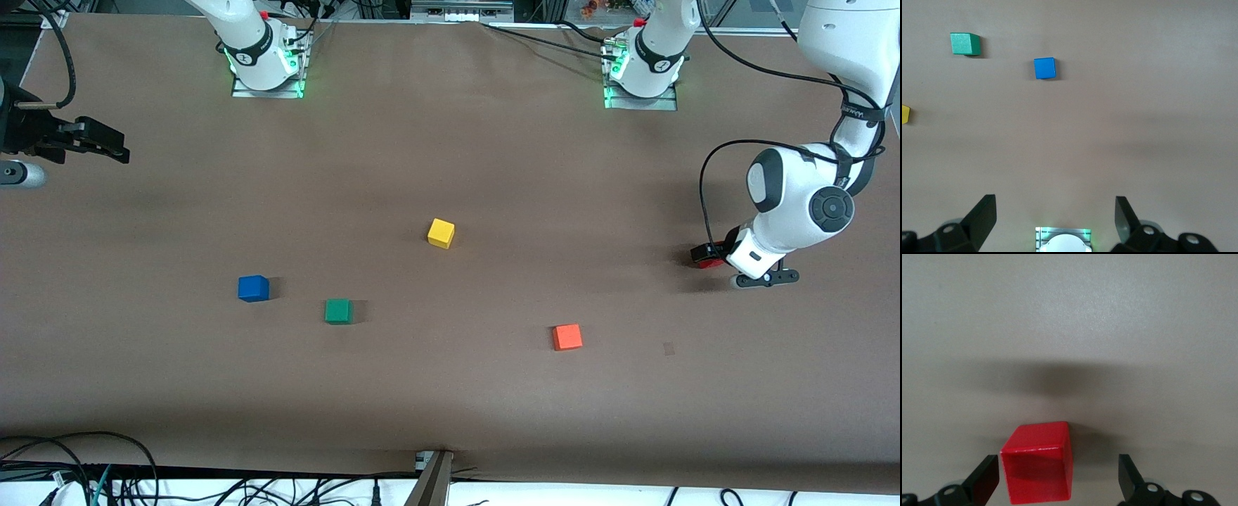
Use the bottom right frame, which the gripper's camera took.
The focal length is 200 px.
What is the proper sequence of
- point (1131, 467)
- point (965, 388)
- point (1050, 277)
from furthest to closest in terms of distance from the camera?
point (965, 388)
point (1050, 277)
point (1131, 467)

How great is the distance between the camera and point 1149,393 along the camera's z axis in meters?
0.183

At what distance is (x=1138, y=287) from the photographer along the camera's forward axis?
166mm

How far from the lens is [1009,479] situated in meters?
0.150

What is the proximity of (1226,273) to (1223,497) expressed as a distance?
20.7 cm

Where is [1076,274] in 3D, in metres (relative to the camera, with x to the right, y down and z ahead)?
(0.004, -0.088, 0.166)

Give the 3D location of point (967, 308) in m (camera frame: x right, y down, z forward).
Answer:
(-0.089, -0.064, 0.174)

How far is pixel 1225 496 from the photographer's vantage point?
0.656 feet

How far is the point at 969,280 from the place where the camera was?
0.556 ft

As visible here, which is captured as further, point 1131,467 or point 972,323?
point 972,323

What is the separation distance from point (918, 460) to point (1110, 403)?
0.200 m

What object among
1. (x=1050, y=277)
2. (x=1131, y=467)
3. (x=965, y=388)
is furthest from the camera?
(x=965, y=388)

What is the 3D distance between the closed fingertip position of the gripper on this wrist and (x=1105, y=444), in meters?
0.053

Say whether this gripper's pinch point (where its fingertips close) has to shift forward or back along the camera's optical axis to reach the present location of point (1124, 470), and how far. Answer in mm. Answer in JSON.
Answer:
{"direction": "back", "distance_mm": 34}

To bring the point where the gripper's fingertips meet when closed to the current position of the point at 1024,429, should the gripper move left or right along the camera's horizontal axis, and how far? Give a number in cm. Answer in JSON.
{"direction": "left", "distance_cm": 3.2}

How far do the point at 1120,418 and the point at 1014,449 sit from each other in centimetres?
9.8

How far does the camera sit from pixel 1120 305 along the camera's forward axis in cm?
17.0

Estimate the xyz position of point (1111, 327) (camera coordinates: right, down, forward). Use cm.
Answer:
(3.4, -4.7, 17.3)

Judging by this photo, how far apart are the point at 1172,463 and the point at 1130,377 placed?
0.096 metres

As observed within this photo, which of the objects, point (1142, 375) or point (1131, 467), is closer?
point (1131, 467)

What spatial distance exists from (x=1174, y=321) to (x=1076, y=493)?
18.6cm

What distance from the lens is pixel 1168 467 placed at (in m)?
0.196

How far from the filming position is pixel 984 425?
19.4 cm

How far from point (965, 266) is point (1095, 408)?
165 mm

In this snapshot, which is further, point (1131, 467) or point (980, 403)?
point (980, 403)

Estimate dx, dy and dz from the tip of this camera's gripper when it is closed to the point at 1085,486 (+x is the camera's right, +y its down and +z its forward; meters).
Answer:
(0.025, 0.042, 0.039)

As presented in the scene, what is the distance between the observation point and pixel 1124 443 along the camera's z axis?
0.193 meters
